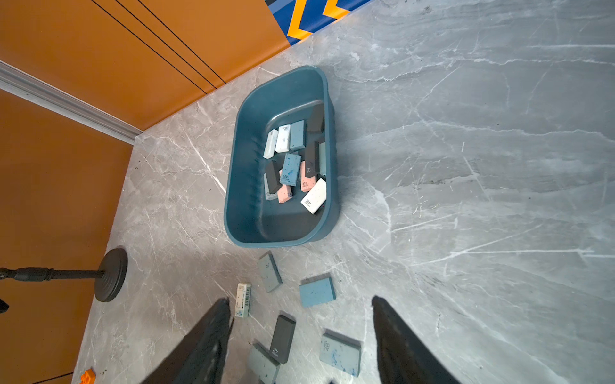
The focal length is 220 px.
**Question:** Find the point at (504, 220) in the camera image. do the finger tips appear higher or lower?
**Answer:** lower

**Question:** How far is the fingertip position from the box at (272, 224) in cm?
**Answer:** 24.9

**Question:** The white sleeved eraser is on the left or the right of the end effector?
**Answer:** left

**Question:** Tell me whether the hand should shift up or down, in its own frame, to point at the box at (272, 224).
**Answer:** down

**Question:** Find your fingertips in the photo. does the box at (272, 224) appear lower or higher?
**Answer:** higher

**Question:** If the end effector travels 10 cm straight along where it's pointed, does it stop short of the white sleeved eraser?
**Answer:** yes

